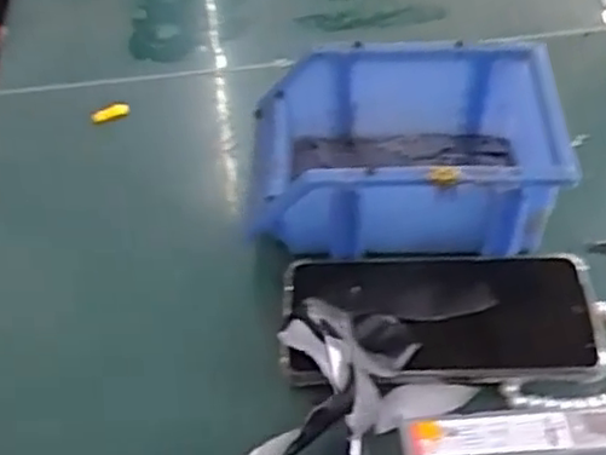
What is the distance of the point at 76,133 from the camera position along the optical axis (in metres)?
0.57

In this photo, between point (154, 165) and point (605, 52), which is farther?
point (605, 52)

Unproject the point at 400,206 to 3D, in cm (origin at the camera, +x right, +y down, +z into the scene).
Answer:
(5.4, -1.2, 43.7)

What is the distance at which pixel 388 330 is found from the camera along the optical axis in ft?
1.39

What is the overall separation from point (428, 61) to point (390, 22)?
0.558ft

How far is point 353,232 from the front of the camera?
458 mm

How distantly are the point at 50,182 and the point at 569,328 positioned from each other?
362 millimetres

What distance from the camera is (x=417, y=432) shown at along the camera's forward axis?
0.39 metres

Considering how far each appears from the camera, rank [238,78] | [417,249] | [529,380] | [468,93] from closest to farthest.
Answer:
[529,380] → [417,249] → [468,93] → [238,78]

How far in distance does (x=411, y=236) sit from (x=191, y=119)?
195 millimetres

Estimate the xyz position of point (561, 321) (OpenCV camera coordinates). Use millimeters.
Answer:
(137, 50, 424)

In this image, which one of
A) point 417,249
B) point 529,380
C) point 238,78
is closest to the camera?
point 529,380

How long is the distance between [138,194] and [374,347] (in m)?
0.22

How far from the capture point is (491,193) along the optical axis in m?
0.42

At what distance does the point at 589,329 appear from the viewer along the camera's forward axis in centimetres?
42.2

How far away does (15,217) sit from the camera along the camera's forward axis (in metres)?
0.55

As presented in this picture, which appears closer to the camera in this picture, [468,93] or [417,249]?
[417,249]

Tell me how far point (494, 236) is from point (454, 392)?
9.3 centimetres

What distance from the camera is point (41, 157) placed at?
569mm

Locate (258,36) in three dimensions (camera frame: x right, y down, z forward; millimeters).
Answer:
(-36, -155, 640)

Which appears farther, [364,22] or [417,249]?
[364,22]

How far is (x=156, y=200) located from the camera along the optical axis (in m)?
0.54

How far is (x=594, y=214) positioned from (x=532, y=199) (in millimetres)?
87
